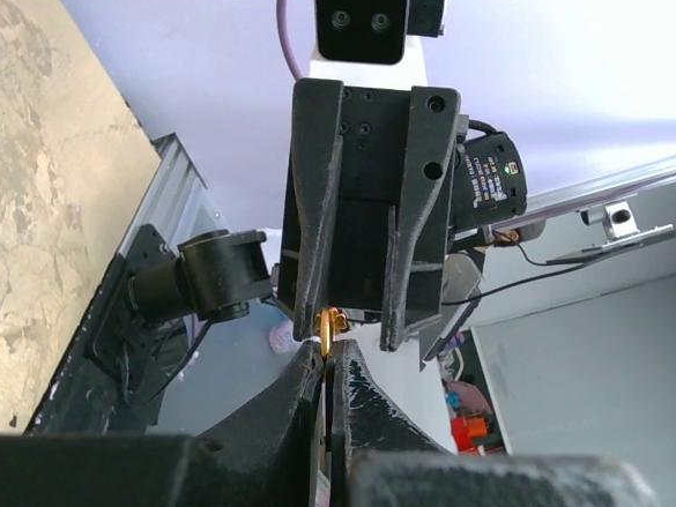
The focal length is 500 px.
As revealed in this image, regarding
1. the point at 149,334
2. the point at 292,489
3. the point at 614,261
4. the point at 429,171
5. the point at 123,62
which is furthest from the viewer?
the point at 614,261

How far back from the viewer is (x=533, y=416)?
2.717 metres

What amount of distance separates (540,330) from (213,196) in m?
2.806

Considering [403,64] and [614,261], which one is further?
[614,261]

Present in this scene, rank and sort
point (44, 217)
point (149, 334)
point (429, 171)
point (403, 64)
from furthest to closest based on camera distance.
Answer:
point (149, 334)
point (44, 217)
point (403, 64)
point (429, 171)

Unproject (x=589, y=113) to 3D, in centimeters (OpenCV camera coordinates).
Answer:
(37.2, -20.6, 71.8)

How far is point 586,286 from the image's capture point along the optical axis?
306.9cm

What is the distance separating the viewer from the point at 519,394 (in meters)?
2.841

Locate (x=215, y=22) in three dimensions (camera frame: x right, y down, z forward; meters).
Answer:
(-0.155, -0.293, 0.644)

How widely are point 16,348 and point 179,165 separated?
0.406m

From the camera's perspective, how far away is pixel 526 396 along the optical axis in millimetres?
2818

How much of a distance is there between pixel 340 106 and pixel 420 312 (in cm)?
9.4

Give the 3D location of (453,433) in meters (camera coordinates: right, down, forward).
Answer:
(0.636, 0.991, 2.673)

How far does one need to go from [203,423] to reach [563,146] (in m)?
0.648

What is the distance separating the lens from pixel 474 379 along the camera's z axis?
9.930ft

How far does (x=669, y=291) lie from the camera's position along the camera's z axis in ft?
9.714

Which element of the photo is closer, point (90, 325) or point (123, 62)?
point (90, 325)

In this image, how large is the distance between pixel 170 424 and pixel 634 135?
76.1 cm

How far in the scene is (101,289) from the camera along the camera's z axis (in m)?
0.497

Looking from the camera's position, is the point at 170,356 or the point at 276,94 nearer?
the point at 170,356

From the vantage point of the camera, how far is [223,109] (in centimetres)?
71.9

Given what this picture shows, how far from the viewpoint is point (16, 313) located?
39.7 cm

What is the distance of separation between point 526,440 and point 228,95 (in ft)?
8.449
